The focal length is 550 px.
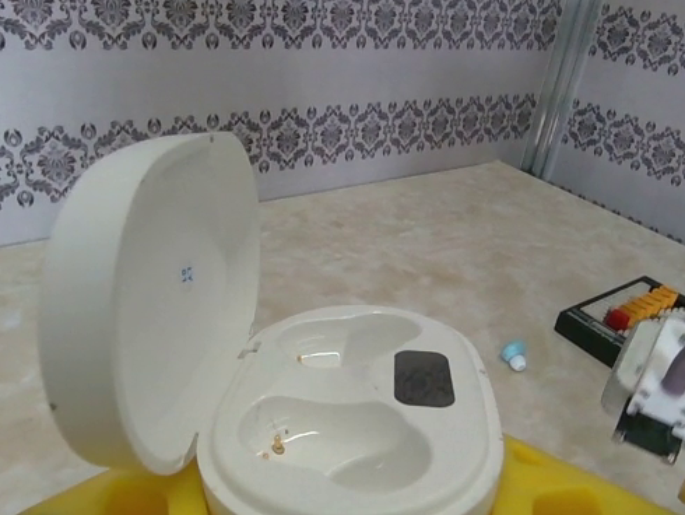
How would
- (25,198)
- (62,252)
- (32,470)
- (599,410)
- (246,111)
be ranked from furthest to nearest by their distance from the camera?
(246,111) > (25,198) > (599,410) > (32,470) > (62,252)

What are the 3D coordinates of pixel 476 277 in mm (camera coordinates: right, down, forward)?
(131, 20, 539)

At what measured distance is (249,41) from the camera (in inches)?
21.51

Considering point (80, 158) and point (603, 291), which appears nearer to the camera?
point (80, 158)

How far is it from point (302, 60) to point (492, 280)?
0.30 metres

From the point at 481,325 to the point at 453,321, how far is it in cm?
2.4

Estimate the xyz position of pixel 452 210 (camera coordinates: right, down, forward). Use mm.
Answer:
(134, -57, 674)

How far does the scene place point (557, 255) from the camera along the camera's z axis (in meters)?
0.60

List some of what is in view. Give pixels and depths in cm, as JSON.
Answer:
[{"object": "lid", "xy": [153, 295], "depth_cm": 7.6}, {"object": "white charging case", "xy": [348, 435], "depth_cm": 7.2}]

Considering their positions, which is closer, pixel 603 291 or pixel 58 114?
pixel 58 114

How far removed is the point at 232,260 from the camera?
0.330ft

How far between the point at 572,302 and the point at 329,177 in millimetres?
319

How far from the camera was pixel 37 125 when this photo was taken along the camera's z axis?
47.0 cm

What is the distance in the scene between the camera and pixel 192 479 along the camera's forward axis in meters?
0.07

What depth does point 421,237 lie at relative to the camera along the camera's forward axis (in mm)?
602

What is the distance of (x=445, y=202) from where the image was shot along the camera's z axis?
69.4cm

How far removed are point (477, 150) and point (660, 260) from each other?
0.31 metres

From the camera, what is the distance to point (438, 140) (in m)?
0.77
